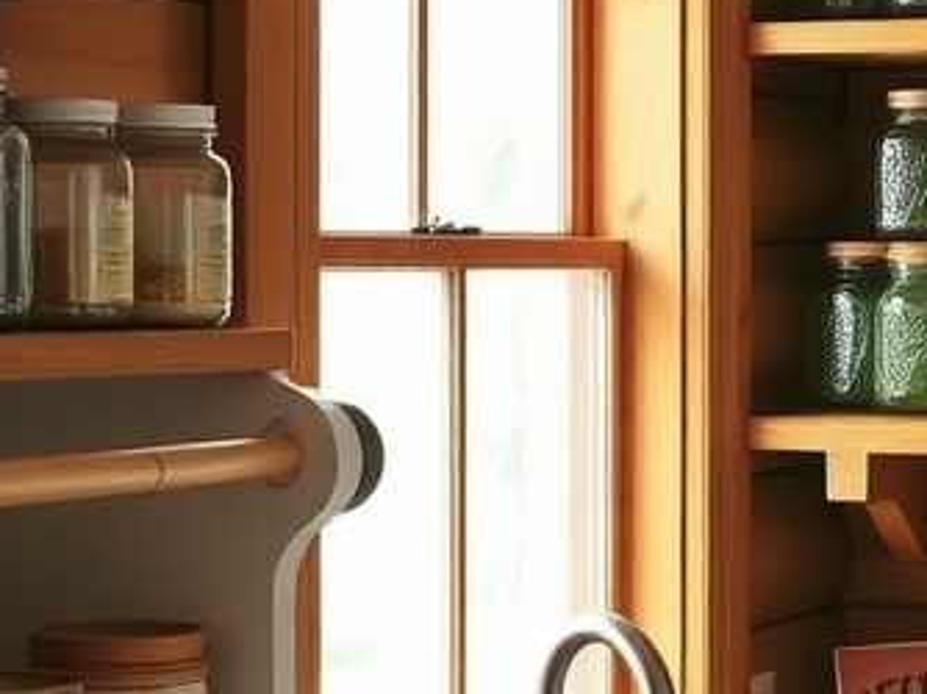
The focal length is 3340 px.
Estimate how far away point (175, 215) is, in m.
2.227
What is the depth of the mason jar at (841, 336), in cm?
377.3
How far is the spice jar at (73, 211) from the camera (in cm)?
211.5
